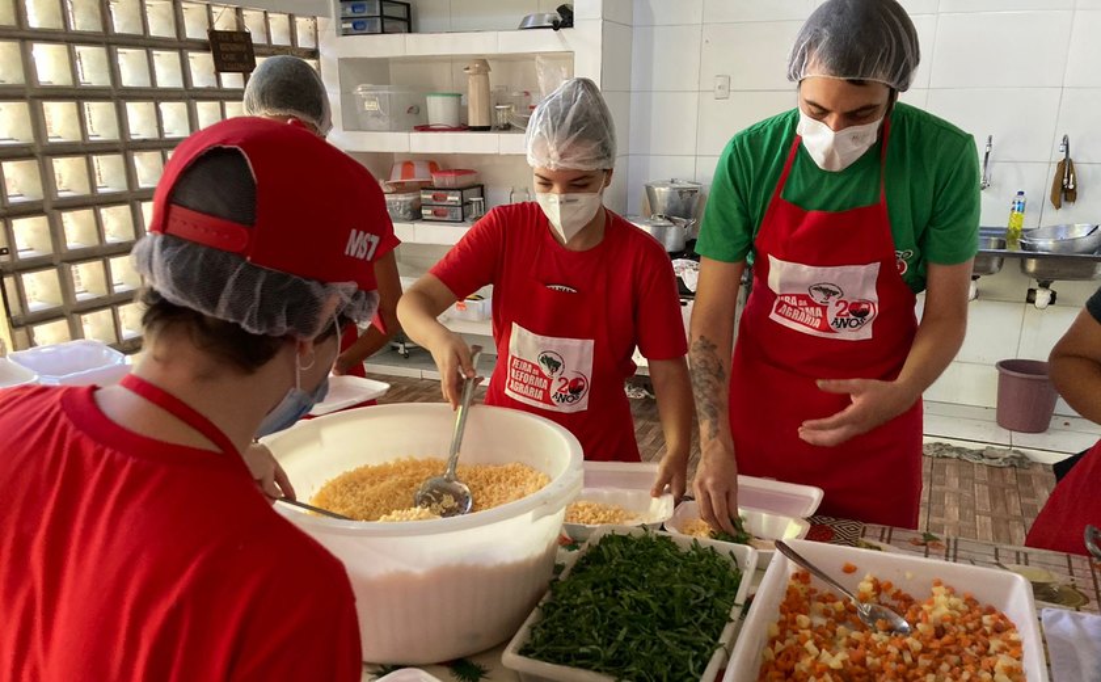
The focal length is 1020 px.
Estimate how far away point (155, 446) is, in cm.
95.0
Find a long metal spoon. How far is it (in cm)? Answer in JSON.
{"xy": [448, 484], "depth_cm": 155.0}
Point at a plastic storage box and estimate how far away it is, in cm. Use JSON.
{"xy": [74, 363], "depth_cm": 234.0}
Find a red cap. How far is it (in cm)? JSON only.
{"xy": [289, 203], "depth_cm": 95.9}
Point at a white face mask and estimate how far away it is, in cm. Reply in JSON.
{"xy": [836, 142], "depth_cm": 178.7}
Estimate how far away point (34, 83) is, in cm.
272.1
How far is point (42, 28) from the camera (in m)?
2.75
